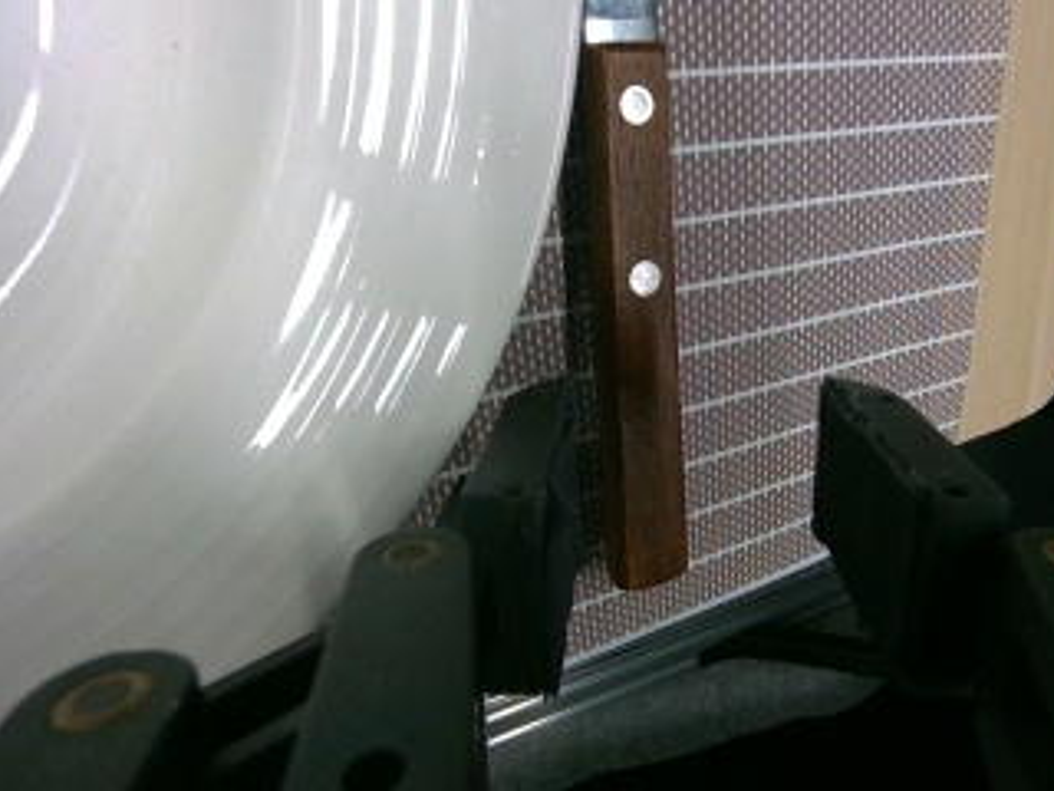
If the robot grabbed at the view's centre and missed the white plate at (248, 176), which way should the next attempt move, left or right?
=> left
Suppose the image is mirrored so that its left and right trade places. Is the white plate at (248, 176) then on the left or right side?
=> right
